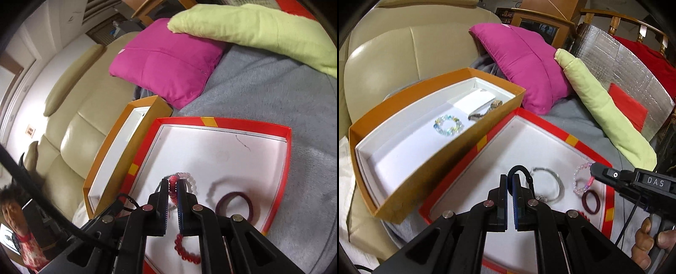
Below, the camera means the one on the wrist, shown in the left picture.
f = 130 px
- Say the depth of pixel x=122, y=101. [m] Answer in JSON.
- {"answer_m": 0.467}
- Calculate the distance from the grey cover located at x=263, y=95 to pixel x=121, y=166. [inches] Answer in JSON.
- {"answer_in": 12.6}
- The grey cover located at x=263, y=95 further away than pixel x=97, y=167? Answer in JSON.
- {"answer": false}
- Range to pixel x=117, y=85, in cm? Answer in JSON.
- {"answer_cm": 46.2}
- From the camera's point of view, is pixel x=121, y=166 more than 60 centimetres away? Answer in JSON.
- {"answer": false}
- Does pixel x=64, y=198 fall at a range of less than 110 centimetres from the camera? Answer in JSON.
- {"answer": true}
